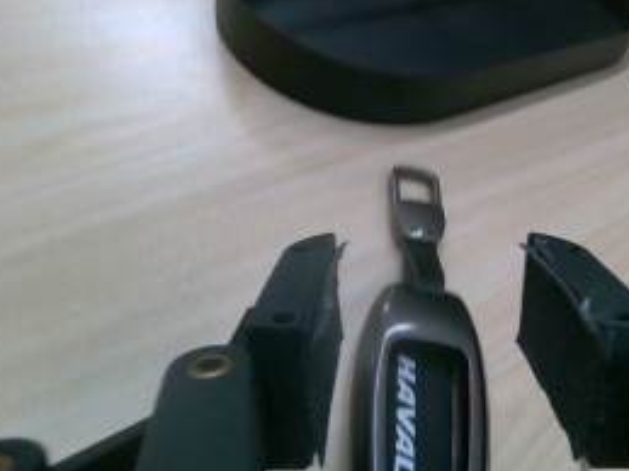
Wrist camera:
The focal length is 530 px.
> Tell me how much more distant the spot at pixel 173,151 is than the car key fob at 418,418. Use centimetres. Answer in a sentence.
Subtracting the depth of the car key fob at 418,418 from that of the spot at pixel 173,151 gives 6.8 cm.
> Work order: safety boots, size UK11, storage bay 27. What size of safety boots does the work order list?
The work order lists safety boots in size UK11.
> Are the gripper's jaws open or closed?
open
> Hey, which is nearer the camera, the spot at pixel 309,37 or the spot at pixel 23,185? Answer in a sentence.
The spot at pixel 309,37 and the spot at pixel 23,185 differ in depth, and the closer of them is the spot at pixel 23,185.
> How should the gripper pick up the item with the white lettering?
Close the jaws gently on both long sides of its body, then lift it straight up.
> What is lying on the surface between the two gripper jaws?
a key fob or key case
